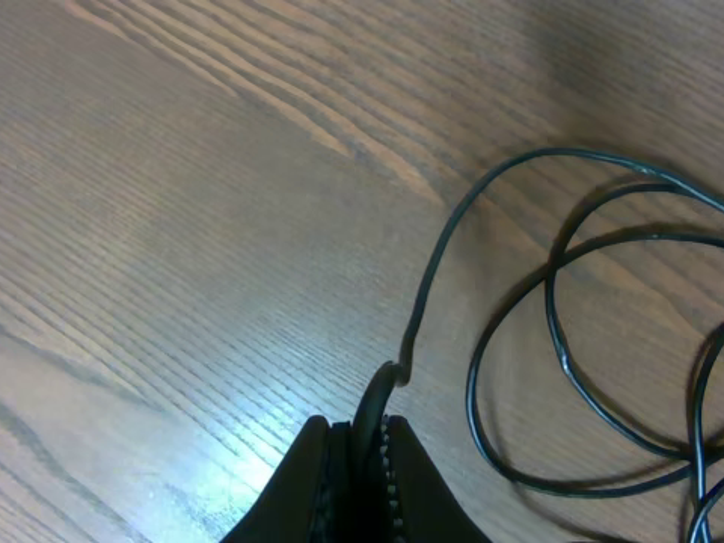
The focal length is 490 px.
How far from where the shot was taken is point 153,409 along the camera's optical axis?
28.3cm

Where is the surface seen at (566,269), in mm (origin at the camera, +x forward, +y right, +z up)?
(269, 112, 1)

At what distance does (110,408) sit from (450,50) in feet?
0.94

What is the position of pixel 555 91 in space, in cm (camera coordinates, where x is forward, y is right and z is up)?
(27.5, 10.9, 10.1)

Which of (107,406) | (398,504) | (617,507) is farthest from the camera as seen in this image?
(107,406)

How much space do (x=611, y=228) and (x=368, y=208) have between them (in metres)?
0.13

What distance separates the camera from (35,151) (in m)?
0.30

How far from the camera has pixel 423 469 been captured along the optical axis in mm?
71

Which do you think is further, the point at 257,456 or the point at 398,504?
the point at 257,456

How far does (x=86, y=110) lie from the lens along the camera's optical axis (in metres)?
0.30

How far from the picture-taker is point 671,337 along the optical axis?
263 millimetres

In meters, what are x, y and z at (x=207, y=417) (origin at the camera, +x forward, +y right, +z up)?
(0.280, -0.089, -0.084)

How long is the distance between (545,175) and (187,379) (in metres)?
0.23

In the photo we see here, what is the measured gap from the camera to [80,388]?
287mm

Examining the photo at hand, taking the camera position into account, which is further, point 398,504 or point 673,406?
point 673,406

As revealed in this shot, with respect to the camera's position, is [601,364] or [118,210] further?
[118,210]

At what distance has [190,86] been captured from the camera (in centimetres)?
29.2

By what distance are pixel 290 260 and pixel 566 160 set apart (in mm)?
164

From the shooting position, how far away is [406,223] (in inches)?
10.91

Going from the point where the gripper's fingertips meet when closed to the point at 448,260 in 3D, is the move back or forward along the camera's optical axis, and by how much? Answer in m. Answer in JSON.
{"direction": "forward", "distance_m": 0.179}

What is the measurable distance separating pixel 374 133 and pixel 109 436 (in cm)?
23.5

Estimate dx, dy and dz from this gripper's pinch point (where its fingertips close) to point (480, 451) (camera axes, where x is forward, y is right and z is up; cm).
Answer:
(17.1, 6.6, -6.4)

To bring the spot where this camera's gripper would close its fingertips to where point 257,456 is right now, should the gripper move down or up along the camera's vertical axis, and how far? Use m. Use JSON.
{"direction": "down", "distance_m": 0.071}

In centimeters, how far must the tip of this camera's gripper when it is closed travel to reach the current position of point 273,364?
19.1

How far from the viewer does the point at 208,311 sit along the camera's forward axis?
284 mm

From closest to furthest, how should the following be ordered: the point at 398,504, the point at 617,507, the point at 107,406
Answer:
1. the point at 398,504
2. the point at 617,507
3. the point at 107,406

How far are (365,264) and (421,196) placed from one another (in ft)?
0.16
